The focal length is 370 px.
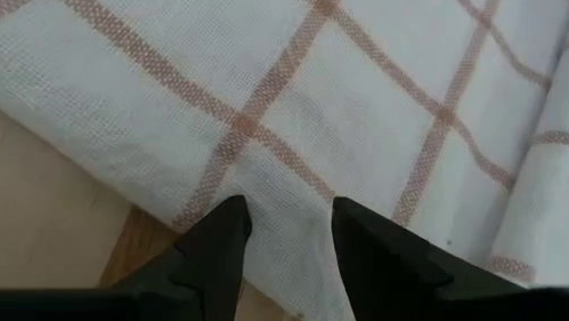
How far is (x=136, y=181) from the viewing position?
0.096 metres

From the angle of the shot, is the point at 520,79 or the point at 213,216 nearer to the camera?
the point at 213,216

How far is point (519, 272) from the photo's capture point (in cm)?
14.1

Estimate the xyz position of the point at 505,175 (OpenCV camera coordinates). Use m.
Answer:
(0.093, 0.006, 0.163)

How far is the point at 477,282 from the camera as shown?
0.204 feet

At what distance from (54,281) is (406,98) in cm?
12.8

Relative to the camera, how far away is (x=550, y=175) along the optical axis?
0.510ft

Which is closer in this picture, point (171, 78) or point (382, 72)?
point (171, 78)

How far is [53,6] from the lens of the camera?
0.089m

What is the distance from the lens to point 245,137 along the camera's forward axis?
0.109 m

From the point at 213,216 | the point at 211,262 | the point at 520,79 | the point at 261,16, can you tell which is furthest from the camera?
the point at 520,79

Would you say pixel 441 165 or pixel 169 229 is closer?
pixel 169 229

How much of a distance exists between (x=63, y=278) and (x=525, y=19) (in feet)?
0.704

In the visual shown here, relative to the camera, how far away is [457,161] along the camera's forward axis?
0.492 feet

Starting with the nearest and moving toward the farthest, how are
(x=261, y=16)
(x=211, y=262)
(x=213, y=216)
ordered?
(x=211, y=262) < (x=213, y=216) < (x=261, y=16)

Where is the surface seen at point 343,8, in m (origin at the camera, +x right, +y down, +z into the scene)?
(0.021, -0.054, 0.133)

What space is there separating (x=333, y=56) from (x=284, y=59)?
0.020 meters

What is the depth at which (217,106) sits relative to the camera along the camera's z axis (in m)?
0.107

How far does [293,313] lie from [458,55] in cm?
12.2

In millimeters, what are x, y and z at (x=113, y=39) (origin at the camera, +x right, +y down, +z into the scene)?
(-46, -33, 96)

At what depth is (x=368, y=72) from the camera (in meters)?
0.135

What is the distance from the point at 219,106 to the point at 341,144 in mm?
44

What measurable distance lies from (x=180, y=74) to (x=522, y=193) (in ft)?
0.461
